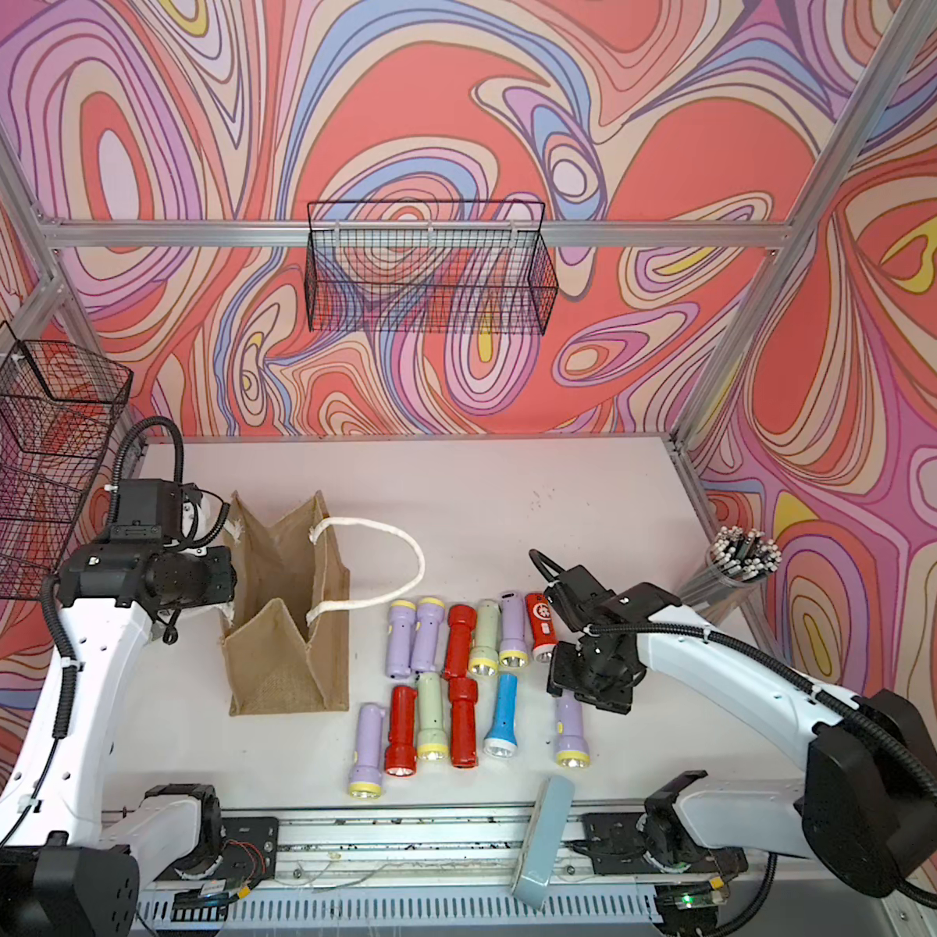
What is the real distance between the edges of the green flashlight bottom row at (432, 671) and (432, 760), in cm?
12.2
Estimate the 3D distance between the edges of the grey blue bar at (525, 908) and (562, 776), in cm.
16.1
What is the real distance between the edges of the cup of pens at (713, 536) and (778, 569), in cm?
9.7
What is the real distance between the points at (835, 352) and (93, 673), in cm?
103.5
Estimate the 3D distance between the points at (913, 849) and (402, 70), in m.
0.966
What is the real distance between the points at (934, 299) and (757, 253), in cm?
30.5
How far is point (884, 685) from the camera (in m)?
0.765
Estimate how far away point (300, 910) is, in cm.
71.3
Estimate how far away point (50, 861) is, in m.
0.369
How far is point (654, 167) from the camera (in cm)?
84.9
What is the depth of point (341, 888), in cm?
72.4
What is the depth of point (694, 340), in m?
1.090
